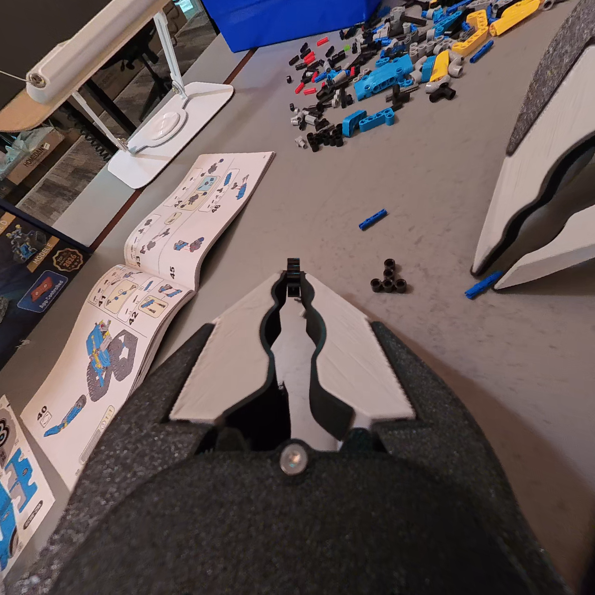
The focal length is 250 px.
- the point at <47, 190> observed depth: 254.9 centimeters
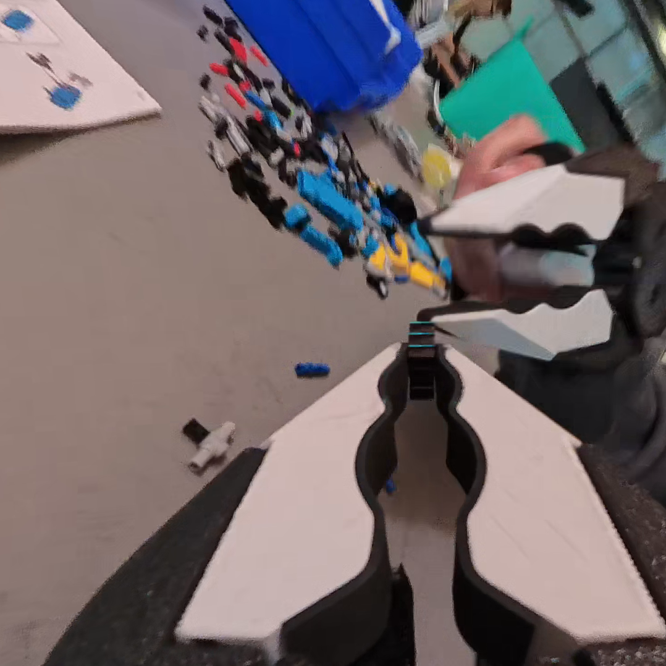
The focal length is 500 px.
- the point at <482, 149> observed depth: 23.7 centimeters
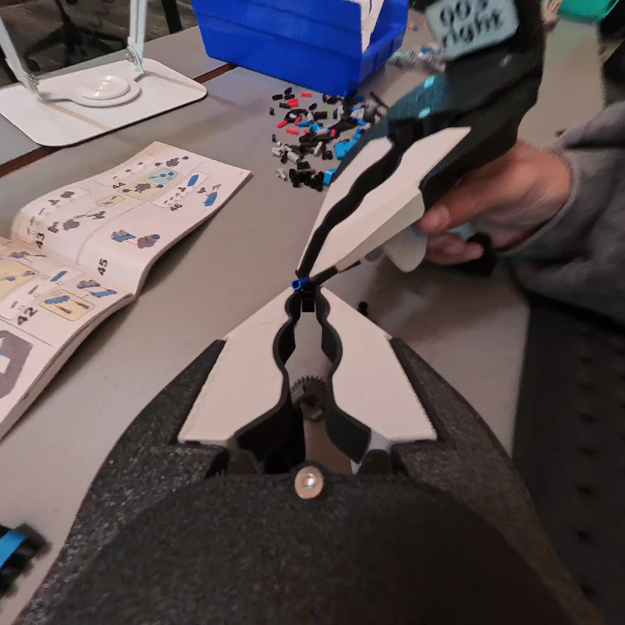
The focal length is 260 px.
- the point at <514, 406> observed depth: 18.3 centimeters
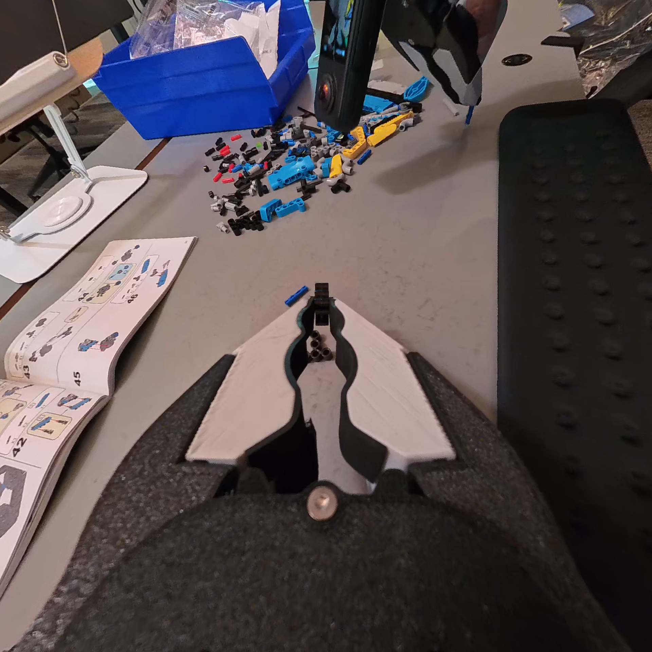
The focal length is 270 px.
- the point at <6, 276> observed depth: 34.8 centimeters
